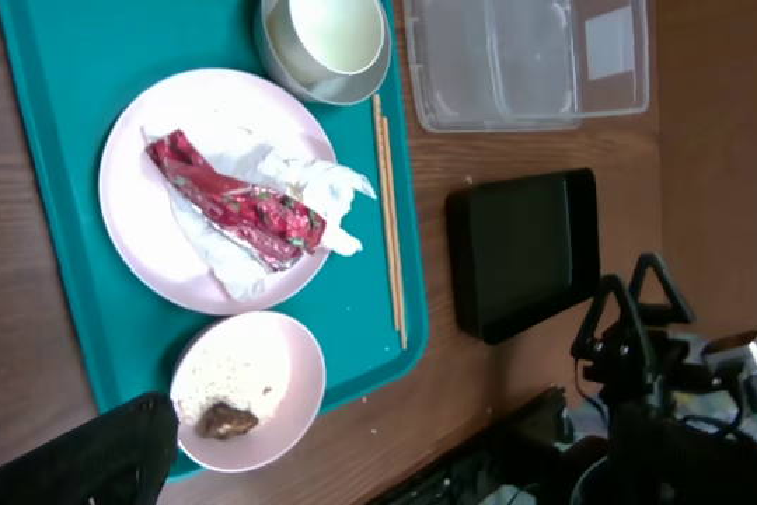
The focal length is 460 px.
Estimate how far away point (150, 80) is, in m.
0.326
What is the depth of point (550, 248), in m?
0.652
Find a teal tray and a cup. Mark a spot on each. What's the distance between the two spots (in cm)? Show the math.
Teal tray: pixel (93, 49), depth ≈ 30.3 cm
Cup: pixel (327, 32), depth ≈ 32.0 cm
Offset across the image ≈ 15.6 cm
Depth offset = 32.0 - 30.3 = 1.7 cm
Straight-line distance = sqrt(offset across the image^2 + depth offset^2) = sqrt(15.6^2 + 1.7^2) = 15.7 cm
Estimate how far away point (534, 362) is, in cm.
64.4
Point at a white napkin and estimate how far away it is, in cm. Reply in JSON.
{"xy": [320, 183], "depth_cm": 36.2}
